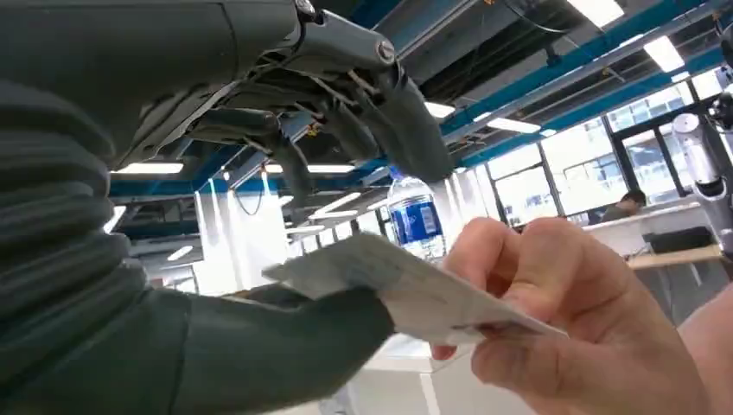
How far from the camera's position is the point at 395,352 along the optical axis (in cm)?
42.5

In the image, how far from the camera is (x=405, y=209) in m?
0.474

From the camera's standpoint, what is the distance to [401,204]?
47.9 cm

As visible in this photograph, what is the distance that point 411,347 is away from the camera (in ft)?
1.386

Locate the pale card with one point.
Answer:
(407, 290)

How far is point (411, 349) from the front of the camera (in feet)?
1.370

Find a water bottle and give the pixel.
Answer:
(416, 216)
